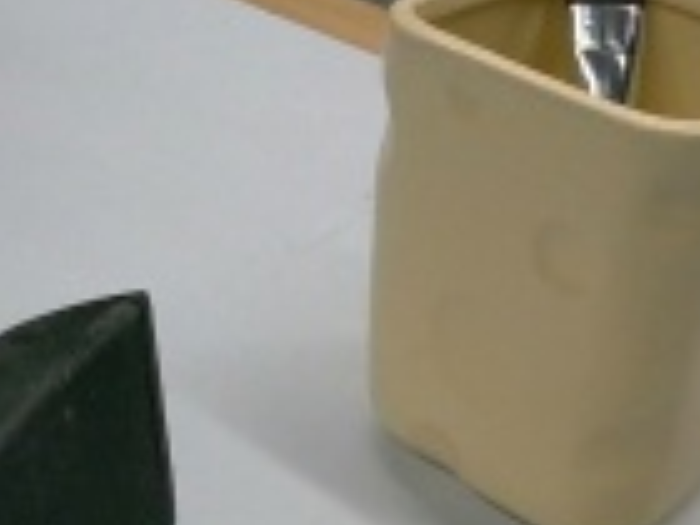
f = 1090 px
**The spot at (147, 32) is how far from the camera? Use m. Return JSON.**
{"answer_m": 0.505}

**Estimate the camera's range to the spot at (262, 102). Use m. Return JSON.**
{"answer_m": 0.446}

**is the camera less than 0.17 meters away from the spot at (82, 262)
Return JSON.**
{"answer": false}

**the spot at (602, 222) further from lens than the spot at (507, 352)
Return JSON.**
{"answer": false}

